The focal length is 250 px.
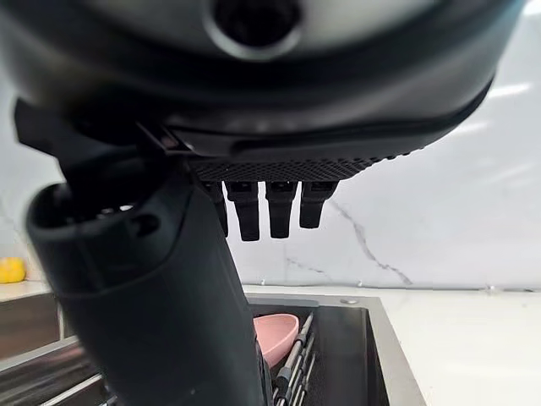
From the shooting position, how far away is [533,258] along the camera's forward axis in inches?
17.42

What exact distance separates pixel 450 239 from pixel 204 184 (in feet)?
1.79

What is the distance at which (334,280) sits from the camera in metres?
0.57

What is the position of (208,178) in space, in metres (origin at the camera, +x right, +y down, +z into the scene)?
(-0.021, -0.011, 0.087)

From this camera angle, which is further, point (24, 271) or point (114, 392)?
point (24, 271)

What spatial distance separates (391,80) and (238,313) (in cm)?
6.7

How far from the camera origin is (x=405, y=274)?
1.704 ft

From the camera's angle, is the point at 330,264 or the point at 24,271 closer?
the point at 330,264

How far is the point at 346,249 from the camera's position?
1.842 feet

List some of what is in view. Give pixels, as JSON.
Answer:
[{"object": "plate", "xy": [276, 334]}]

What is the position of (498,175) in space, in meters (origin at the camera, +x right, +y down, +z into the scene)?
(0.413, -0.067, 0.459)

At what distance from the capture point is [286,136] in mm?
60

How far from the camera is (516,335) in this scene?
1.013 feet

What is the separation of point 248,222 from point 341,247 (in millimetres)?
432

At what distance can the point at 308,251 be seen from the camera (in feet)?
1.95

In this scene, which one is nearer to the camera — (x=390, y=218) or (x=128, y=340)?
(x=128, y=340)

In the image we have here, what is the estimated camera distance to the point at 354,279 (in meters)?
0.56

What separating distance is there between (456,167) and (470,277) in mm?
206
